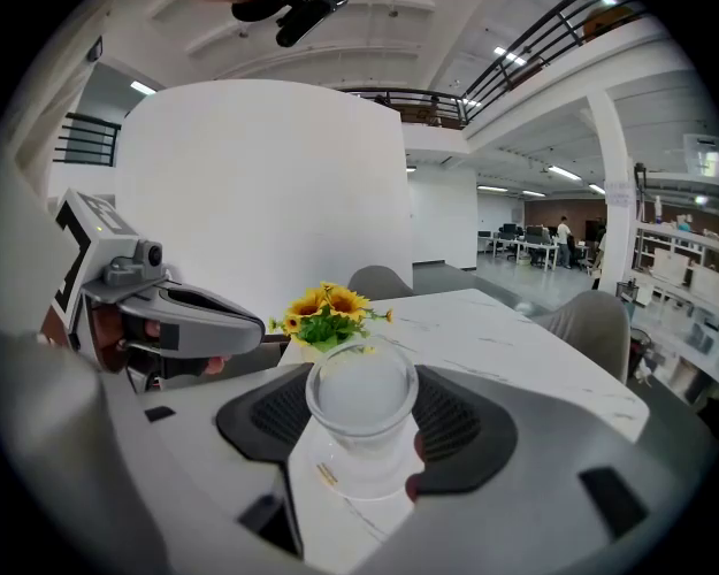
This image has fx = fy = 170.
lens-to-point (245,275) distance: 1.19 meters
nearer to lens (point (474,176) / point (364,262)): Point (364,262)
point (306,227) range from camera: 1.19 meters
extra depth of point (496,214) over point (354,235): 3.16 meters
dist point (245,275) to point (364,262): 0.92 meters
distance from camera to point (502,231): 4.56 meters
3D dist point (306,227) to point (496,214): 6.03 meters
